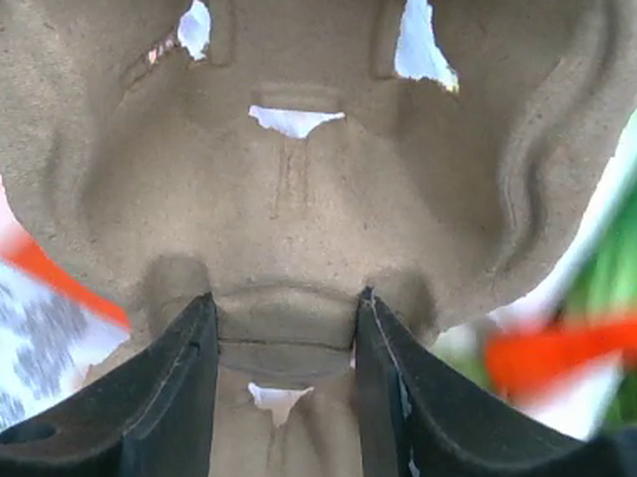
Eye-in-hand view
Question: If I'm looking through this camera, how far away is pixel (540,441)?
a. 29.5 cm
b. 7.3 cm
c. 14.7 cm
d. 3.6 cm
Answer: b

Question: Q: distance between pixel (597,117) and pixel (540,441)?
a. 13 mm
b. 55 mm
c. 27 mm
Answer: b

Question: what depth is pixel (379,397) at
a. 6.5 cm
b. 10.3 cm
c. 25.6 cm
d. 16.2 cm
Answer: b

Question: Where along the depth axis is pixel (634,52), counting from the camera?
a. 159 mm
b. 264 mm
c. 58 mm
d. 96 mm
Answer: d

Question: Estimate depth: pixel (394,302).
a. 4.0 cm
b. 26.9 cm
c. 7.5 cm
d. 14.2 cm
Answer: d

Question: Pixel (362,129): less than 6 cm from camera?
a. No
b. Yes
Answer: a

